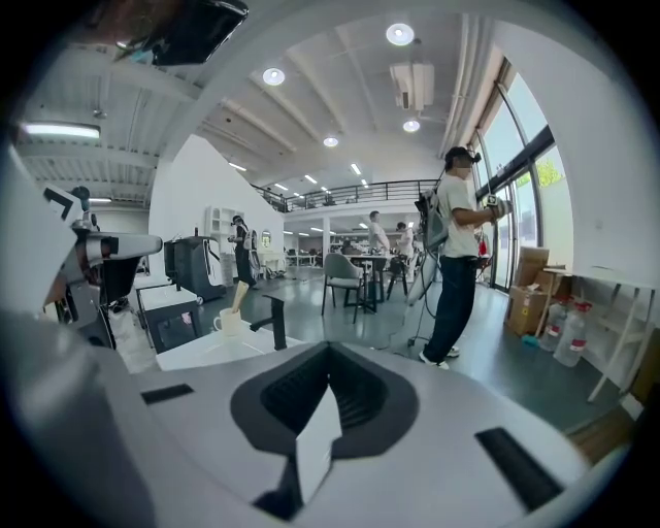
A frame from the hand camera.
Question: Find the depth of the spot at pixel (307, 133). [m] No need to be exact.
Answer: 6.0 m

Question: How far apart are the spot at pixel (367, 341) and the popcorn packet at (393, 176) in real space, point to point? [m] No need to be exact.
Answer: Not visible

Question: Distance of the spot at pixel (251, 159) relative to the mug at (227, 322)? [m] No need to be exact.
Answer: 9.4 m

